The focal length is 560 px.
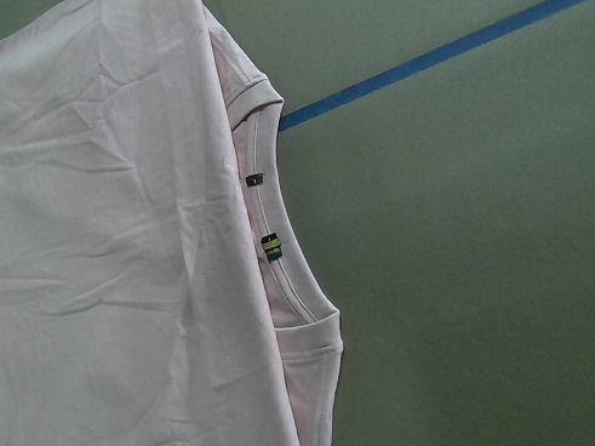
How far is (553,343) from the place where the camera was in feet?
1.03

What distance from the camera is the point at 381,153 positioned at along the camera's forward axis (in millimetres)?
368

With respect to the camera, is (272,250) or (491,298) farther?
(272,250)

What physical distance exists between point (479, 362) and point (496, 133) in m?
0.14

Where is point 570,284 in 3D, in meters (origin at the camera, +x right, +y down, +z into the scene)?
(0.154, 0.035, 0.315)

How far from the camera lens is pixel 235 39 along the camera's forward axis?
424mm

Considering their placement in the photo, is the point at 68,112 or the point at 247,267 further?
the point at 68,112

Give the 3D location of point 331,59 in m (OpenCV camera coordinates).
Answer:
(0.024, -0.113, 0.392)

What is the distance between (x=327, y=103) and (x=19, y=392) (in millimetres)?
327

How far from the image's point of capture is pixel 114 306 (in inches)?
16.61

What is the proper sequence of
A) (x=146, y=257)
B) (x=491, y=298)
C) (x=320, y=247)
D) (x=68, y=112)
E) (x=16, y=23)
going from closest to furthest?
(x=491, y=298)
(x=320, y=247)
(x=146, y=257)
(x=68, y=112)
(x=16, y=23)

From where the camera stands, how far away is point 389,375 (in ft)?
1.13

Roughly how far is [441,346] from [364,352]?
0.05 meters

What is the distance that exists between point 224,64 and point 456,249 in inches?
8.56

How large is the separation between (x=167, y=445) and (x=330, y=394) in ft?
0.41

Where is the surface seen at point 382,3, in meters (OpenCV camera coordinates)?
(0.058, -0.150, 0.385)

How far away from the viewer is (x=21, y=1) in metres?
0.52

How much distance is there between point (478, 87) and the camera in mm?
352

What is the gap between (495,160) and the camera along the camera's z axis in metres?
0.34

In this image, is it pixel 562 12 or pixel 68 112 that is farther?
pixel 68 112

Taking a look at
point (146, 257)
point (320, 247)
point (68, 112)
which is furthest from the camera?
point (68, 112)

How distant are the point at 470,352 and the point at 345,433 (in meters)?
0.09

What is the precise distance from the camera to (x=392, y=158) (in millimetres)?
365
